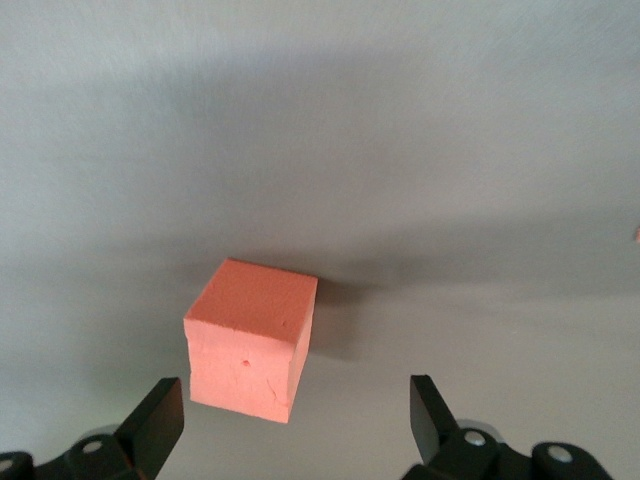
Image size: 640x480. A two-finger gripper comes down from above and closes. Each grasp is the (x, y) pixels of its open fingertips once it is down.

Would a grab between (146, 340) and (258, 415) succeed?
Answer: No

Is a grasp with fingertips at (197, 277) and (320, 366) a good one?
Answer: Yes

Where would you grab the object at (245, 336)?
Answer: [[187, 300], [316, 371]]

